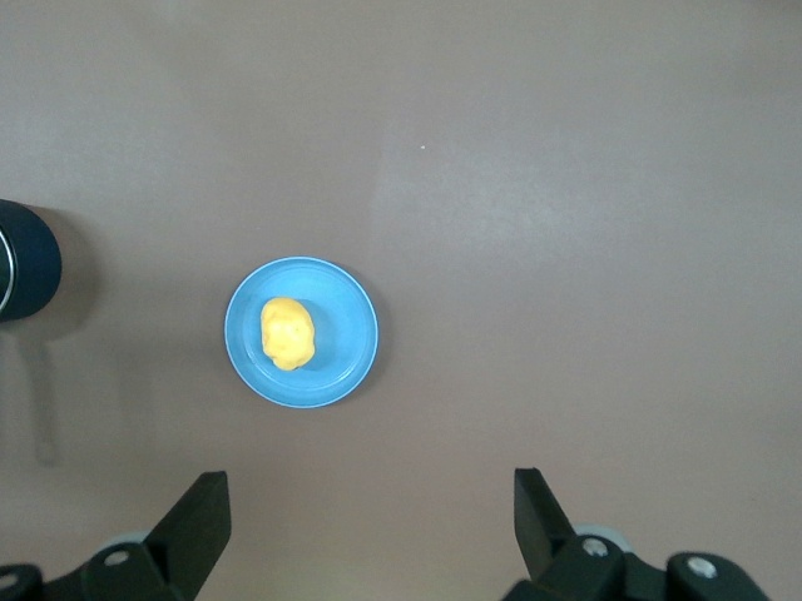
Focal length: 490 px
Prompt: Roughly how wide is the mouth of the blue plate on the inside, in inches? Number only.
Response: 7

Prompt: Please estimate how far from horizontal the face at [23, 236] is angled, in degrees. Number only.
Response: 85

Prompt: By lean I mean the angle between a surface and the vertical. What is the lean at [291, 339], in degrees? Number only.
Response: 80

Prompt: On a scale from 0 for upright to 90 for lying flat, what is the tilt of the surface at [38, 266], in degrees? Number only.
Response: 5

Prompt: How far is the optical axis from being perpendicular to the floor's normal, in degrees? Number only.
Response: 83

